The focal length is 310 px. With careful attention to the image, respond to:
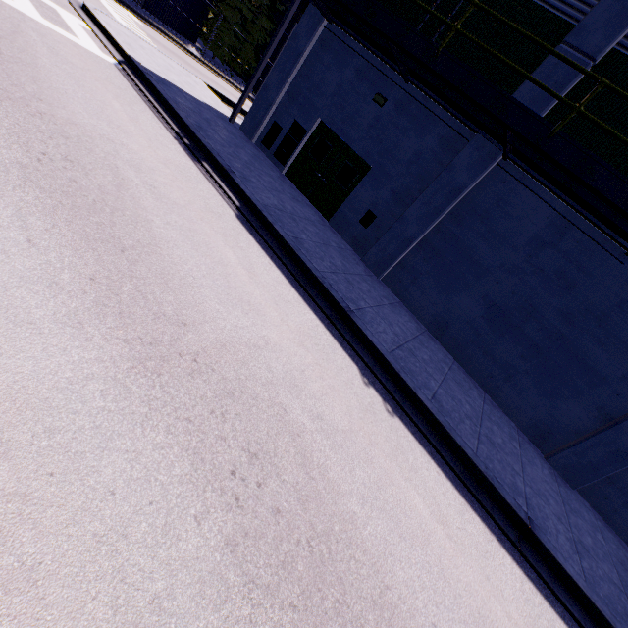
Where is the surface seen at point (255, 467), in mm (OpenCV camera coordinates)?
(-584, 1537, 3143)

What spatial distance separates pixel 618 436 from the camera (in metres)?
7.93

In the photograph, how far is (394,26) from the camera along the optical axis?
7223 mm

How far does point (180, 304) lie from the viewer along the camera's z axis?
4055mm

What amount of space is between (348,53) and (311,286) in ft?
30.4

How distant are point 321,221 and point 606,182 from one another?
24.9 ft

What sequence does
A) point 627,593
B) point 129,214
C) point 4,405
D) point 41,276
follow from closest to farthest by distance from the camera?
point 4,405
point 41,276
point 129,214
point 627,593

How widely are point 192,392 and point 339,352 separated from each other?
10.4 feet

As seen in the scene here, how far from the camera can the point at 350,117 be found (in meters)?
11.0

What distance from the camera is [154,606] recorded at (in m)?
2.00

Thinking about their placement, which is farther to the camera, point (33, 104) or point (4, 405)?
point (33, 104)

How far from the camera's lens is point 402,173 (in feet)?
33.7

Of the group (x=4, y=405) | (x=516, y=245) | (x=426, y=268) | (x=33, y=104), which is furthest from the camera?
(x=426, y=268)

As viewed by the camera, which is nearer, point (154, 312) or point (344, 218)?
point (154, 312)

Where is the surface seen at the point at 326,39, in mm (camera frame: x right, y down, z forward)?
(439, -9813, 11234)

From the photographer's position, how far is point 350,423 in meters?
4.64

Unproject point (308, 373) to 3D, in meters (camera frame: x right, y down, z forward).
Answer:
(-0.08, 0.91, 4.83)

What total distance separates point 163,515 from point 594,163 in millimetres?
8225

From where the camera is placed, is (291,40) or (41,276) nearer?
(41,276)

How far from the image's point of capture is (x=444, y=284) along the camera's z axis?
389 inches

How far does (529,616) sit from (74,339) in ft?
21.4

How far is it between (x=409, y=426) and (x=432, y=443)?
513 millimetres

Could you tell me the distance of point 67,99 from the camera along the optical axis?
591cm
